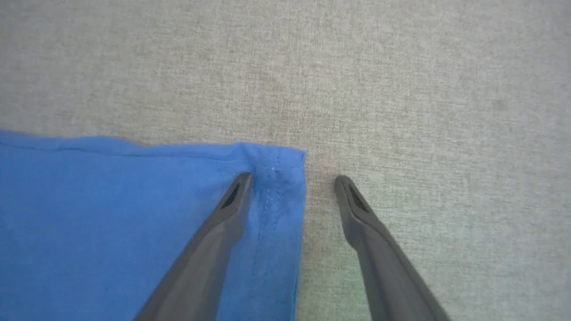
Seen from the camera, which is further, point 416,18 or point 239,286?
point 416,18

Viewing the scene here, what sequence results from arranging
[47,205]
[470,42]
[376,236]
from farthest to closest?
[470,42], [47,205], [376,236]

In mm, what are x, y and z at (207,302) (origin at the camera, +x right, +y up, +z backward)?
(-22, -40, -61)

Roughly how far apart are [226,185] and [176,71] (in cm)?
6.1

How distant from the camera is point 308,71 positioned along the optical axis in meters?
0.11

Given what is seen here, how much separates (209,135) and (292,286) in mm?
78

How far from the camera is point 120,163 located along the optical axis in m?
0.10

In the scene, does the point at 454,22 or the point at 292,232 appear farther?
the point at 454,22

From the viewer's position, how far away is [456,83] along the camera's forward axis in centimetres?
11.4

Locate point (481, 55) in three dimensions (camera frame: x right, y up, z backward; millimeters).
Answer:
(109, 59, -118)

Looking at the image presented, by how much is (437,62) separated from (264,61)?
0.301 ft

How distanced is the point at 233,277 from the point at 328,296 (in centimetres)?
4.3

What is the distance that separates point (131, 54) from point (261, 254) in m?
0.12

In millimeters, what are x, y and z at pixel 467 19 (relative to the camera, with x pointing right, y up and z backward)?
(105, 81, -122)

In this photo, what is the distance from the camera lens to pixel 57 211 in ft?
0.31

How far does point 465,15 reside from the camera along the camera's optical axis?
0.12 metres

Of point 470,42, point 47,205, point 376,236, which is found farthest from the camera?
point 470,42

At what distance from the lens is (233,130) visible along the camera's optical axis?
10.4 cm

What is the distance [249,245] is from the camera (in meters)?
0.10

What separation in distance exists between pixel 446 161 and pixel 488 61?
65mm

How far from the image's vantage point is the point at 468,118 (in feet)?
0.37

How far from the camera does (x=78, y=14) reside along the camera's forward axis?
108mm
